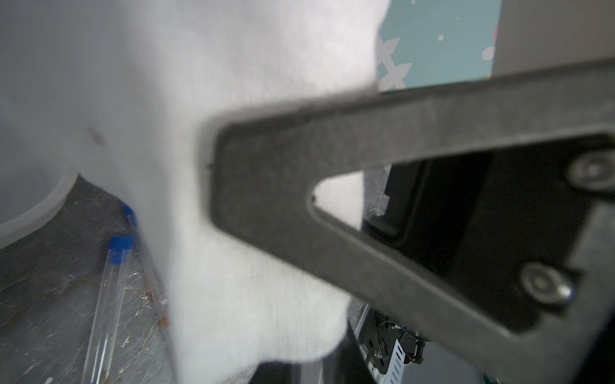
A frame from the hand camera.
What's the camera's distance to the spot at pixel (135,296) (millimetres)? 183
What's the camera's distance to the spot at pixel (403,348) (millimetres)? 391
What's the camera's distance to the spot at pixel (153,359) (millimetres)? 178
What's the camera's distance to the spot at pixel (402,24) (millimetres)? 481
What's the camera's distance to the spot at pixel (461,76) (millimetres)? 456
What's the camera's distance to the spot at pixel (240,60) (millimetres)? 36
